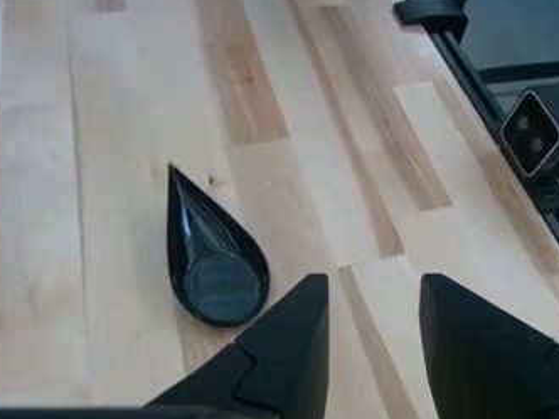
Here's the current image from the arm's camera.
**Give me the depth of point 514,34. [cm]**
approximately 180.2 cm

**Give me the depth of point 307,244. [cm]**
approximately 31.6 cm

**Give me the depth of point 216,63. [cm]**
approximately 40.1 cm

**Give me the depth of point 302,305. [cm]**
approximately 8.9 cm

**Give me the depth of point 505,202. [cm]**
approximately 34.2 cm

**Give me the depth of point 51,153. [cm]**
approximately 34.4 cm

